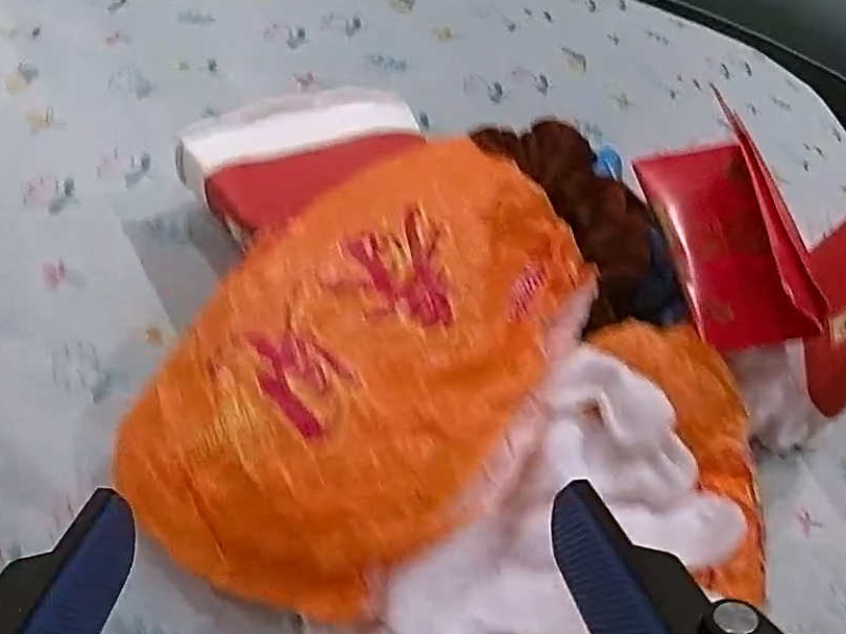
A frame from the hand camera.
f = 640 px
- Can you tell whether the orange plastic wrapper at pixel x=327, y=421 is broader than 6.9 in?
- Nope
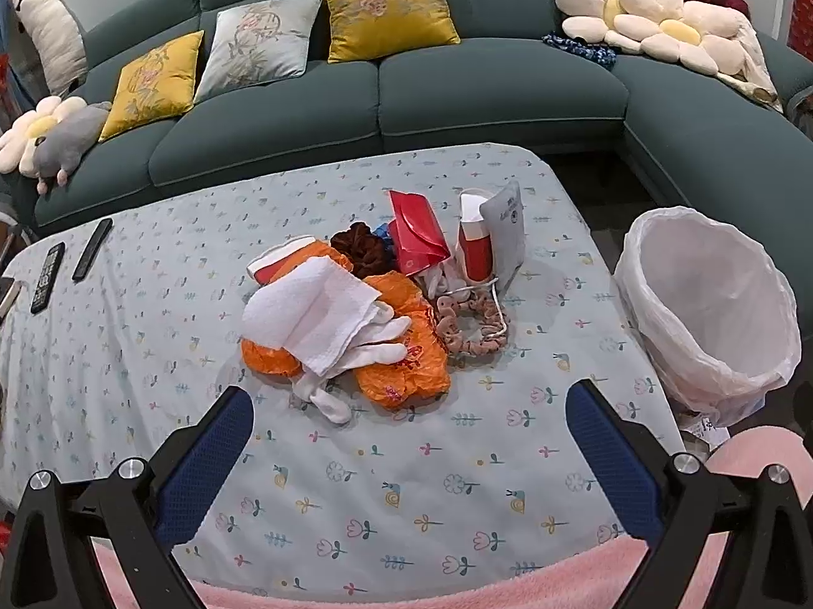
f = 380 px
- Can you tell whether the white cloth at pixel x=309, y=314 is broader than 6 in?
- Nope
